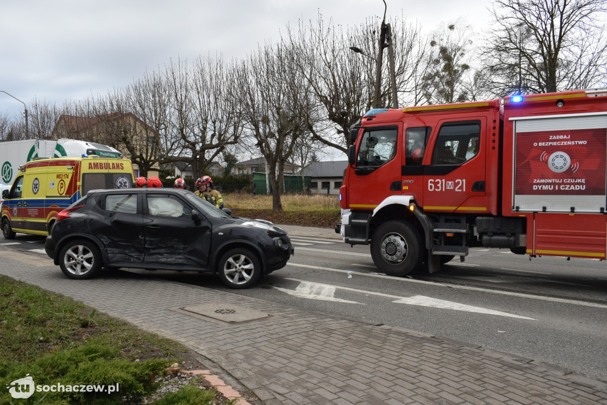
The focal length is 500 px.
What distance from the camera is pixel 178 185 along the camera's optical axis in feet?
36.0

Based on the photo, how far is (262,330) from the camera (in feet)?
17.5

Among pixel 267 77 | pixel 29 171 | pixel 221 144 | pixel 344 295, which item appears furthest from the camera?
pixel 221 144

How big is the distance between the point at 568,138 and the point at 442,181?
2089mm

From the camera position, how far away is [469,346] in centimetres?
501

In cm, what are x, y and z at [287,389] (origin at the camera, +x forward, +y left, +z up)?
(378, 12, -140)

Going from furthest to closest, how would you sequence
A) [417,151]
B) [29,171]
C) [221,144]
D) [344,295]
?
[221,144] > [29,171] > [417,151] > [344,295]

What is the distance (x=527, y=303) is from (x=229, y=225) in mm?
4608

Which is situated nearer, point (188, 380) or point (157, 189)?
point (188, 380)

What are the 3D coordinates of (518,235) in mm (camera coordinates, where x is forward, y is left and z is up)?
(8242, -3520, -539)

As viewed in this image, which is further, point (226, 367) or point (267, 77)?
point (267, 77)

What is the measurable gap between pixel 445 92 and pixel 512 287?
19.9 metres

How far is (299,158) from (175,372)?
181 feet

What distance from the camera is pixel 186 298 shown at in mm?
6988

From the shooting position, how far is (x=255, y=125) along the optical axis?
2472 centimetres

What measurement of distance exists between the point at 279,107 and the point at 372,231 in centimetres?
1525

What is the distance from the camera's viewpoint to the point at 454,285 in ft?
27.9

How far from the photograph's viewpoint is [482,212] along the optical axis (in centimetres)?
855

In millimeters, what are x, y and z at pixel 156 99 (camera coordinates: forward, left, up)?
(29766, 8715, 6120)

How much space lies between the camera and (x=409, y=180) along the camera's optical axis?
916cm

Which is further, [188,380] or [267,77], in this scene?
[267,77]

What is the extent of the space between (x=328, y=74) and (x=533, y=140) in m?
14.4

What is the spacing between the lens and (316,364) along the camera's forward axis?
4297mm
